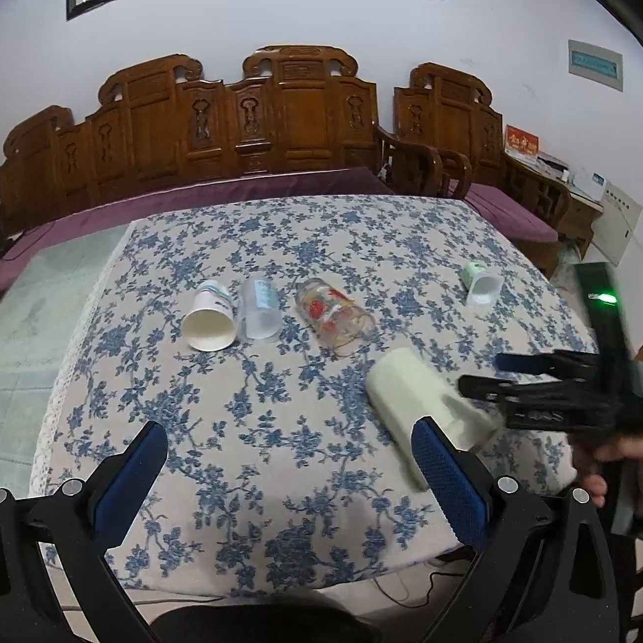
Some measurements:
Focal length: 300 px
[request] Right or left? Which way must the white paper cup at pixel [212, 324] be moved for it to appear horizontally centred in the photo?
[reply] right
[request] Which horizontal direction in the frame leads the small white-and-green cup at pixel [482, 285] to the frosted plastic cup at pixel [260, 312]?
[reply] left
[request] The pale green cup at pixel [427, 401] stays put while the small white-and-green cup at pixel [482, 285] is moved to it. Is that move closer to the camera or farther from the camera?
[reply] closer
